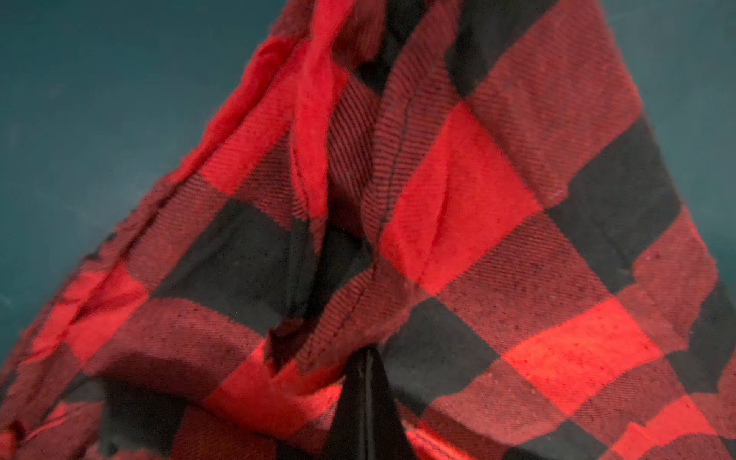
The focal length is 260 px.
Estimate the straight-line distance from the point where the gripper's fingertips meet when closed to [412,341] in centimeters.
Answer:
2.2

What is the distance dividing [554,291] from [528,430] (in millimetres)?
72

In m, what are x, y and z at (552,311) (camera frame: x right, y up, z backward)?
(0.071, -0.030, -0.098)

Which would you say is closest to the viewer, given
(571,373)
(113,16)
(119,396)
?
(113,16)

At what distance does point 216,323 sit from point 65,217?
0.05 meters

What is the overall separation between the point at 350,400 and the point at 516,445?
10.8 cm

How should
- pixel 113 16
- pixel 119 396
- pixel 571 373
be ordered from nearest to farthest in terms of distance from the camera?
pixel 113 16
pixel 119 396
pixel 571 373

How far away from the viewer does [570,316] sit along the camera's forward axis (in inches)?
3.92

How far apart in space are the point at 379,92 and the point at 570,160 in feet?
0.21

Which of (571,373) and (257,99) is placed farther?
(571,373)

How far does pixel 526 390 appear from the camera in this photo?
0.11m

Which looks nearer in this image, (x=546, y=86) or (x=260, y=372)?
(x=546, y=86)

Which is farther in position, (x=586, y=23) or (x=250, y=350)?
(x=250, y=350)

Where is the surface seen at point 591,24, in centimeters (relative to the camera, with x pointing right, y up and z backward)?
(6.2, 5.2, -7.0)

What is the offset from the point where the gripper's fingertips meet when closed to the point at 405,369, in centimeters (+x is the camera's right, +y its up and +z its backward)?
(1.7, -0.3, -0.9)

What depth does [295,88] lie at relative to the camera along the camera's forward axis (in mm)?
67

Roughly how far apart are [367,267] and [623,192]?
8.9 cm

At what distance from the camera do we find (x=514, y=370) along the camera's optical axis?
0.355ft

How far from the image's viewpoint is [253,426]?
105mm

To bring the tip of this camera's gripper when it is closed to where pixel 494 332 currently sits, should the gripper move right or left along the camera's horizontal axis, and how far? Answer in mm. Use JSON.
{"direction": "right", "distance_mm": 51}

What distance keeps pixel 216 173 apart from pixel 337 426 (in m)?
0.07

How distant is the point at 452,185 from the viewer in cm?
8.1

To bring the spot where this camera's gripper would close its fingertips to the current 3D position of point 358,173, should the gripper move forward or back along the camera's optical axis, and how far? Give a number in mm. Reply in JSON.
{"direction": "back", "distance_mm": 20}

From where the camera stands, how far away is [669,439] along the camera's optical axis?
0.429 feet

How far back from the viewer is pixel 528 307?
0.317ft

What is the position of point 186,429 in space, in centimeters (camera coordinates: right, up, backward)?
(-6.3, -6.8, -9.1)

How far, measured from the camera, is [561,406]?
4.65 inches
